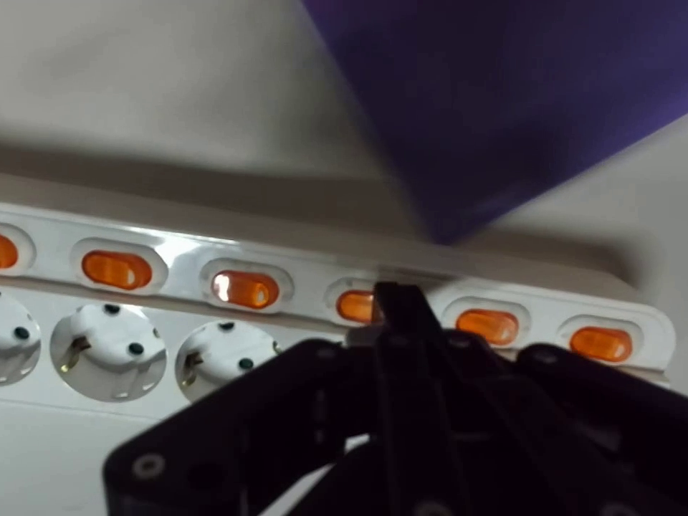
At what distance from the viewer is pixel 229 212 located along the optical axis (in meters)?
0.194

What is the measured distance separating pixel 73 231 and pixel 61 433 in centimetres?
12.2

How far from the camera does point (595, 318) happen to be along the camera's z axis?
19.1 centimetres

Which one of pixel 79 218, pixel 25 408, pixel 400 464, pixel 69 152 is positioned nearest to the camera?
pixel 400 464

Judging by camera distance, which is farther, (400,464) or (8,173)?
(8,173)

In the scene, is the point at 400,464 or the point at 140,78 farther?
the point at 140,78

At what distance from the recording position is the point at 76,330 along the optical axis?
0.185m

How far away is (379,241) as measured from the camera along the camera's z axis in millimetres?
197

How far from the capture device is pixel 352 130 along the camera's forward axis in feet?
0.632

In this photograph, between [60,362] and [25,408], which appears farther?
[25,408]

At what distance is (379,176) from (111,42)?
105 mm

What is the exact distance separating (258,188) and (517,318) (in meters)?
0.104

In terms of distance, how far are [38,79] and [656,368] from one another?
24.3 cm

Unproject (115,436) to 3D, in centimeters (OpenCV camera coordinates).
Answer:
(-10.5, 8.2, 23.5)

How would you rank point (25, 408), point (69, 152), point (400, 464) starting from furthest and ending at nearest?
point (25, 408) > point (69, 152) > point (400, 464)

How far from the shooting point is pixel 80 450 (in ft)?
0.774

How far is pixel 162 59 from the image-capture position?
0.177m

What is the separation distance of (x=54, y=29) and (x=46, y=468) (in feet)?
0.636

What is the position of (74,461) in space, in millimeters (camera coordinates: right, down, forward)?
(-127, 96, 238)

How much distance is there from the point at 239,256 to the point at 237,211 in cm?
3.6

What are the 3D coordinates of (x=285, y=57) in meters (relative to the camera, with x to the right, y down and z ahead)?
(-0.020, -0.069, 0.181)

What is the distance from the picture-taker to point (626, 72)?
0.193 metres

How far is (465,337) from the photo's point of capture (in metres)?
0.132
